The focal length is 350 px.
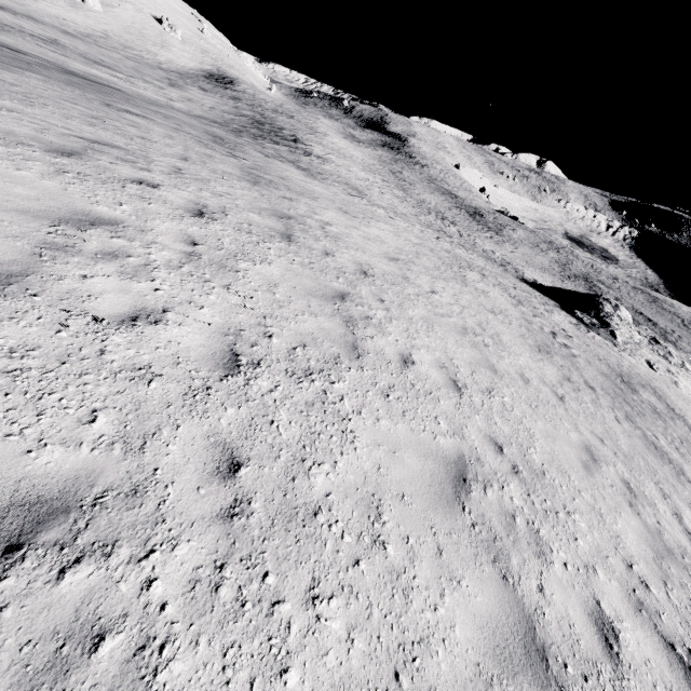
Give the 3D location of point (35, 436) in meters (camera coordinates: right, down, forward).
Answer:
(-2.18, 0.64, 2.43)

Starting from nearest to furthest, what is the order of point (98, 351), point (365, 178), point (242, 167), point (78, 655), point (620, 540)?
point (78, 655) → point (98, 351) → point (620, 540) → point (242, 167) → point (365, 178)

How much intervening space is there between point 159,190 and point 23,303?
170 inches

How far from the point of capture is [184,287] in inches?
183

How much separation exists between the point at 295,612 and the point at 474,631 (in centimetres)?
161

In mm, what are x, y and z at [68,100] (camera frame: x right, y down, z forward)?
(-7239, -6392, 9031)

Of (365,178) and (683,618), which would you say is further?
(365,178)

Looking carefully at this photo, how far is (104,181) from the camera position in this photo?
18.6ft

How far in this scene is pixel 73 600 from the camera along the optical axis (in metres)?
1.91

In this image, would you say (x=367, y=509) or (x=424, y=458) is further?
(x=424, y=458)

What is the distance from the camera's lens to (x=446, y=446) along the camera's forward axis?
4.75 metres

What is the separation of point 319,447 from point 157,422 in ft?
5.08

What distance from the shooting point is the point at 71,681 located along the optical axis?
169 cm

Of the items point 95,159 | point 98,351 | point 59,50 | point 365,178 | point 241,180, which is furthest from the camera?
point 365,178

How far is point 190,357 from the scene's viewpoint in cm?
375

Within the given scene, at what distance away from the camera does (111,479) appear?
246 cm

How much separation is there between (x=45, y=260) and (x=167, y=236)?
1.92m

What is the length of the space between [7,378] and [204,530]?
6.23 feet

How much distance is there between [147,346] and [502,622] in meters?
4.26

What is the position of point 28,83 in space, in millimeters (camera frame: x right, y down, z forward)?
(-7975, -6589, 8695)

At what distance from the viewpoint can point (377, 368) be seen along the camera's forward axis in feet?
18.1

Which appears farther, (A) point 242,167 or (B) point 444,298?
(A) point 242,167

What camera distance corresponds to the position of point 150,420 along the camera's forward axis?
9.70ft
